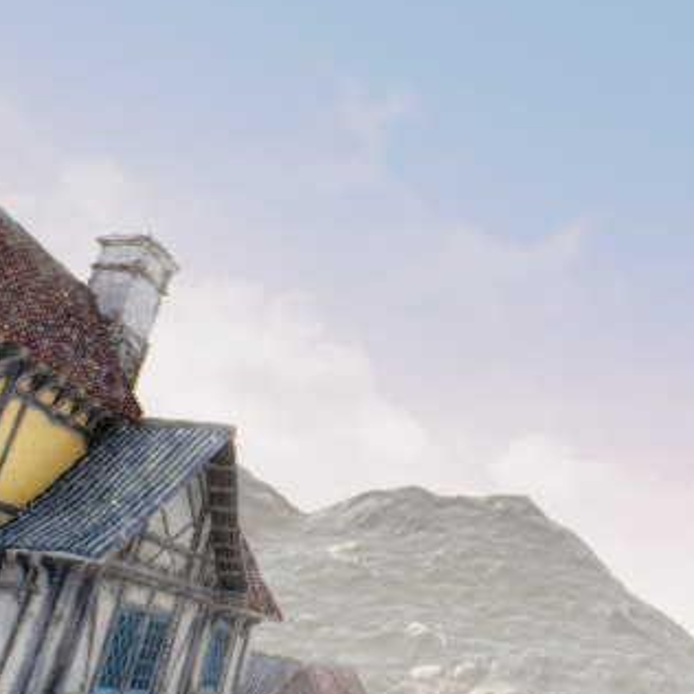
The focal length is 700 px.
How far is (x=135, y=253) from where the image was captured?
1773 cm

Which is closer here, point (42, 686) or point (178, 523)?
point (42, 686)

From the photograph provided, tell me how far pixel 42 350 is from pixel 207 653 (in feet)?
28.3

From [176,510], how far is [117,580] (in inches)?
72.0

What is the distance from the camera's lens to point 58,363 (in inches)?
504

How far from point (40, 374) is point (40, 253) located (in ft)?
12.1

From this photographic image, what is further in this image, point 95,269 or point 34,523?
point 95,269

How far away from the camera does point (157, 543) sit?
43.2ft

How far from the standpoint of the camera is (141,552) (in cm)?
1278

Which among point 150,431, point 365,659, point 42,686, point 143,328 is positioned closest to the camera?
point 42,686

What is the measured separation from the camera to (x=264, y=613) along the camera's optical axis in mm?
18740

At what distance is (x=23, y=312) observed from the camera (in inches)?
498

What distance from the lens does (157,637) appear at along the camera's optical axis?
13.2 metres

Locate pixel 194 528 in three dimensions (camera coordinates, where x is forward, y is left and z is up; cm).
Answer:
(1424, 289, -363)

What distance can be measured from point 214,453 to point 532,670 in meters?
71.9

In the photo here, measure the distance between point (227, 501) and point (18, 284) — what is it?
553 cm

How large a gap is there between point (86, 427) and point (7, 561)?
9.51ft

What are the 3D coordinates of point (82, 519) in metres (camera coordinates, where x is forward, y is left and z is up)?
(12.18, 4.25, -2.90)

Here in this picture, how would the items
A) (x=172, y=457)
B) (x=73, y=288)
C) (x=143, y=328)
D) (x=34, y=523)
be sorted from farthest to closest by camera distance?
(x=143, y=328)
(x=73, y=288)
(x=172, y=457)
(x=34, y=523)

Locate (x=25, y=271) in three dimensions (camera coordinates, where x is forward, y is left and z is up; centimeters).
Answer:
(1407, 582, 134)

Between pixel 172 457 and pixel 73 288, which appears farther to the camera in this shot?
pixel 73 288

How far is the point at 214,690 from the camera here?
17281 mm

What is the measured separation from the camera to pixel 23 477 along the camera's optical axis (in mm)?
12648
